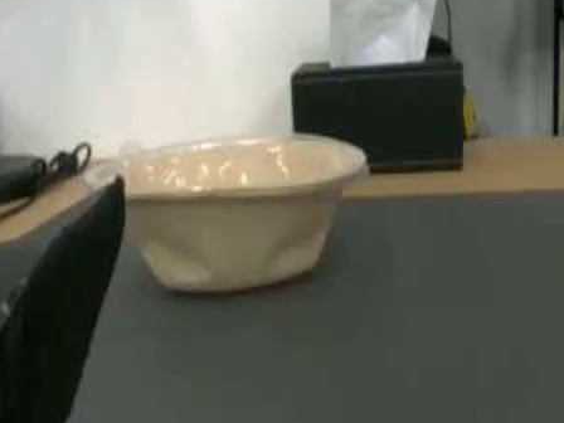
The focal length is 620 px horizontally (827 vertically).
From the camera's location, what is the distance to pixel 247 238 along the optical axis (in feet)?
1.42

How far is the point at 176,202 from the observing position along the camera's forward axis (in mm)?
423

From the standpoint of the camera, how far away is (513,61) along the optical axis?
9.187ft

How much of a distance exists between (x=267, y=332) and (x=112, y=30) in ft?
1.98

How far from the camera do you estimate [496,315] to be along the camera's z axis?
40.4cm

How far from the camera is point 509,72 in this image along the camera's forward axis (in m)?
2.81

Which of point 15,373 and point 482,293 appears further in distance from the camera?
point 482,293

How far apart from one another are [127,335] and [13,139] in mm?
635

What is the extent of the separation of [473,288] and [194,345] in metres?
0.20

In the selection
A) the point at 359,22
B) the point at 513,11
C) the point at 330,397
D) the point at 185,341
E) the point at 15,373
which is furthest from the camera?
the point at 513,11

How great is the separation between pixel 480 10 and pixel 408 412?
8.921ft

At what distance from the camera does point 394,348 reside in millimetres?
381

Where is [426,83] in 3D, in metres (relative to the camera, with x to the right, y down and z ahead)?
(0.165, -0.109, 0.692)

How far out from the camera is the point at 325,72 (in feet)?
2.33

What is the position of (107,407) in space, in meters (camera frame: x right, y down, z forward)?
(-0.101, 0.085, 0.359)

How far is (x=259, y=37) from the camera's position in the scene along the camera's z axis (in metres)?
0.87

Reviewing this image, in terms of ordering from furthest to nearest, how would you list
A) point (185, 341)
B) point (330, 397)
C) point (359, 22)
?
point (359, 22), point (185, 341), point (330, 397)

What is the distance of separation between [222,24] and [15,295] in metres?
0.81

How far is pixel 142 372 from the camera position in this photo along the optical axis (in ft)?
1.27

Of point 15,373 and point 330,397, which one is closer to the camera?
point 15,373

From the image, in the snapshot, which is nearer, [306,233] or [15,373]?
[15,373]

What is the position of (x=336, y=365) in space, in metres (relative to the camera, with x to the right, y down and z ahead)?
(0.034, 0.070, 0.371)

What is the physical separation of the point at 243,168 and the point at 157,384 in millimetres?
199
